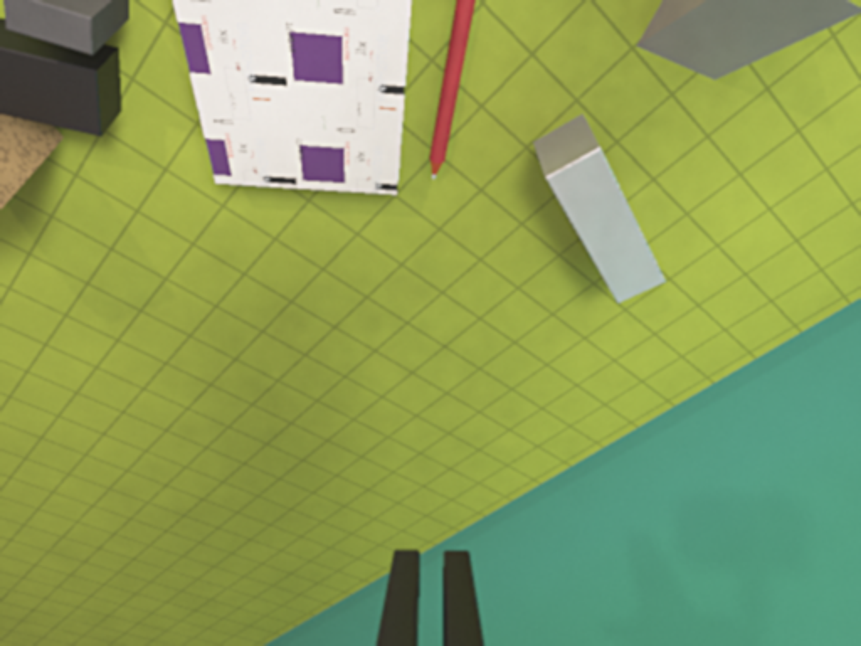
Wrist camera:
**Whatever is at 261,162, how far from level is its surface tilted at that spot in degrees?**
12

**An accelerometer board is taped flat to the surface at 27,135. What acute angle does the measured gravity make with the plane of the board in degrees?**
0

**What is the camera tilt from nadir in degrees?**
42

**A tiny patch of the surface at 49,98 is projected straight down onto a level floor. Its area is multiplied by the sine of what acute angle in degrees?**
90

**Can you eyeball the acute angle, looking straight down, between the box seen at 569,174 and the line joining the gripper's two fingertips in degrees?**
57

